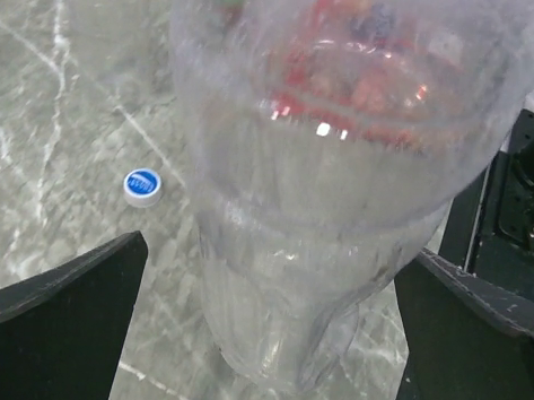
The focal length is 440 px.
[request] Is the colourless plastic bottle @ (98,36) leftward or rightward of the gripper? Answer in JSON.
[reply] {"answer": "left"}
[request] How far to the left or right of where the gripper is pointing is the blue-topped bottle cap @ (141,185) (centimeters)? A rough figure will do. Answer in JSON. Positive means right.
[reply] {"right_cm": -11}
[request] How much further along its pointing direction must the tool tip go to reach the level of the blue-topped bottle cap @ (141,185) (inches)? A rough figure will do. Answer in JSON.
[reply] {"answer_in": 6}
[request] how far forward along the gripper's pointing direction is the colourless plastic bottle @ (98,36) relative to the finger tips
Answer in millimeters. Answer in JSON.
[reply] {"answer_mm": 318}
